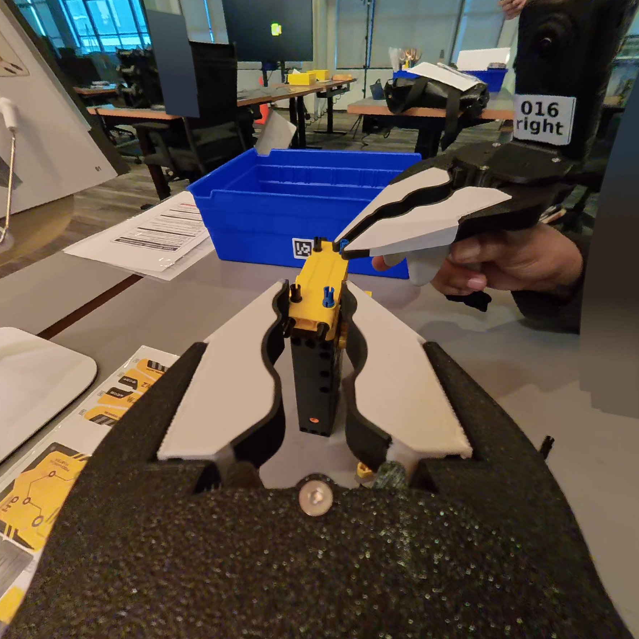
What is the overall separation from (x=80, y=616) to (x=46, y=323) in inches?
15.27

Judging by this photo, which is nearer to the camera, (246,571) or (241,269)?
(246,571)

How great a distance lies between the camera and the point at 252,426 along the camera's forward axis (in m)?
0.068

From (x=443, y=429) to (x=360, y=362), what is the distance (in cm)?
3.8

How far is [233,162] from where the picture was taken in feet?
1.408

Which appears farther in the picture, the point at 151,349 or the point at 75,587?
the point at 151,349

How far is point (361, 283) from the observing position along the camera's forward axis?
0.368m

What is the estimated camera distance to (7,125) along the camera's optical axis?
0.573 ft

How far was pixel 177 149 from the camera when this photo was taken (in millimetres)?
1805

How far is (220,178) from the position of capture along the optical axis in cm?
40.0

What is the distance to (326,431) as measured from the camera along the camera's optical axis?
21.4 centimetres

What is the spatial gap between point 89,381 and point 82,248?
0.966ft

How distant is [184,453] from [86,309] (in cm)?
36.5

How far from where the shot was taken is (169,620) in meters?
0.040

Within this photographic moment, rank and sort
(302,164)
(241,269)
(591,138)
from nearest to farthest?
(591,138) → (241,269) → (302,164)

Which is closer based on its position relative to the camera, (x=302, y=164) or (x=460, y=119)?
(x=302, y=164)

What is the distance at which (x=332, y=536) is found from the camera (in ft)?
0.158

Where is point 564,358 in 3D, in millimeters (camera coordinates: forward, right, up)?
(274, 230, -35)

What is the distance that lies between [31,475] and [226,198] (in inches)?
11.70

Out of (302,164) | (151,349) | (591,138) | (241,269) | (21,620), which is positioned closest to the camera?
(21,620)

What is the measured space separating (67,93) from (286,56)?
5.986 metres

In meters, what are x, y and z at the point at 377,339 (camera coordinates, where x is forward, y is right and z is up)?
(0.096, 0.019, -0.006)

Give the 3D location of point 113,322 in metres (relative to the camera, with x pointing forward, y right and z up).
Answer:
(0.318, -0.226, -0.002)
